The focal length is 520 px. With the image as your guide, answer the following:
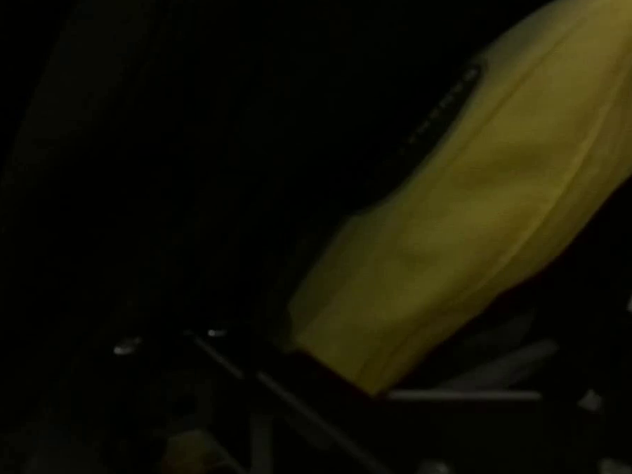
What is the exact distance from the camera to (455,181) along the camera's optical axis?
115 millimetres

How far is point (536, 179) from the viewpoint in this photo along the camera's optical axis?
0.366 feet

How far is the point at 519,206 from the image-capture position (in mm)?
113

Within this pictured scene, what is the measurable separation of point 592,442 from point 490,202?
0.173ft

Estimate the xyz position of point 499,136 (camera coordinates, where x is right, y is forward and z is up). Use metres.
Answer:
(0.039, 0.111, 0.022)

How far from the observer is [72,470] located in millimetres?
76

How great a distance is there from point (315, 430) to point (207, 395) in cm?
3.8

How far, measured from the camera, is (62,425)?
0.084m

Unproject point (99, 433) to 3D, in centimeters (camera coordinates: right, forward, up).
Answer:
(-3.5, 8.3, -3.2)

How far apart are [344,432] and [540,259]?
66 millimetres

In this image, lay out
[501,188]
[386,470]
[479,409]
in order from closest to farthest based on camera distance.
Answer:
[386,470]
[479,409]
[501,188]

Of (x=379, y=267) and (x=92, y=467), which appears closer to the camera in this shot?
(x=92, y=467)

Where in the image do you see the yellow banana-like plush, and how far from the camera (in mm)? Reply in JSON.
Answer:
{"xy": [510, 197], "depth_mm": 113}

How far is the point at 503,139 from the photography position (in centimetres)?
11.1

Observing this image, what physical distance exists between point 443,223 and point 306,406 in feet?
0.177

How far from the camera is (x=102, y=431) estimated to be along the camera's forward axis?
0.274ft

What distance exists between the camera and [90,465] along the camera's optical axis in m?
0.077

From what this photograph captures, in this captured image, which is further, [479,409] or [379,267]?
[379,267]
